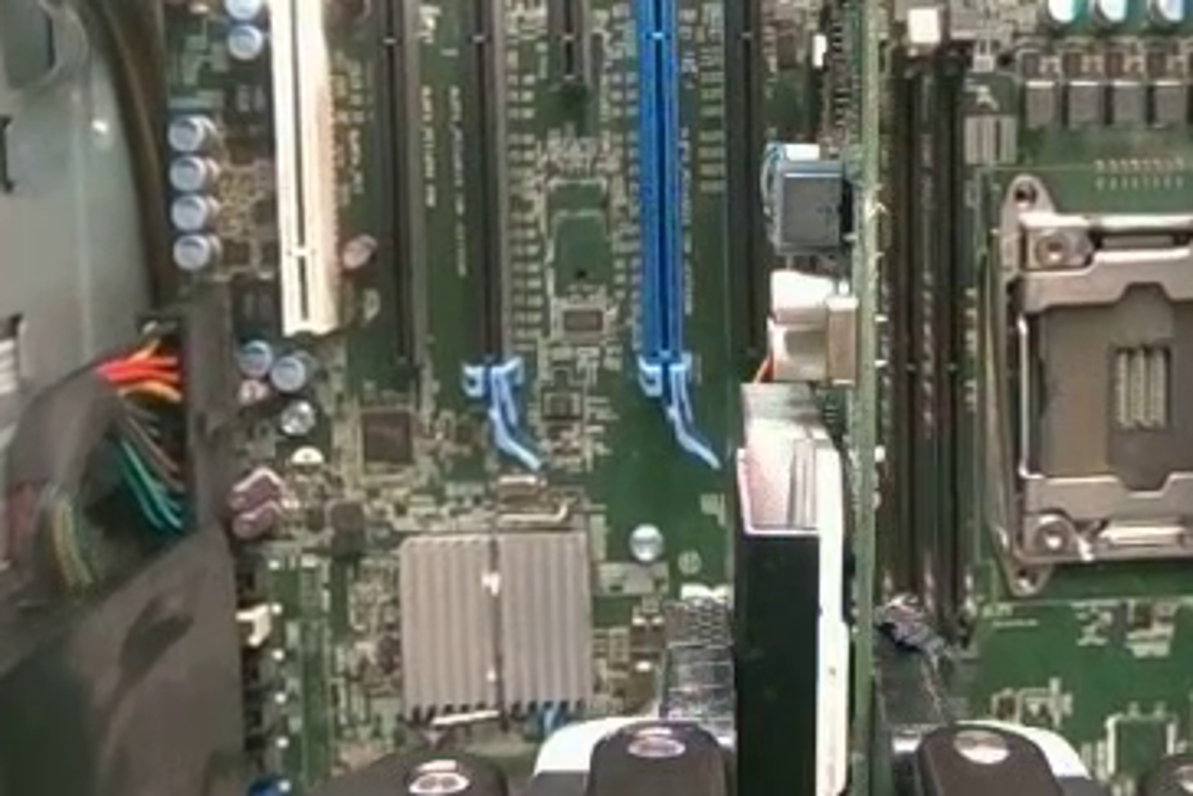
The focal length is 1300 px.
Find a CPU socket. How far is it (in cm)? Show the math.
Location: (1125, 358)
Opposite edges: (1127, 217), (1140, 557)
Size in the image = √((1140 - 1127)² + (557 - 217)²) = 340 px
Physical size ≈ 8.3 cm
Depth = focal length × physical size / size in the image = 1300 × 8.3 / 340 = 31.7 cm
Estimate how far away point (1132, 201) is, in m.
0.312
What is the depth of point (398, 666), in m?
0.312
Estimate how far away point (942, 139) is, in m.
0.306
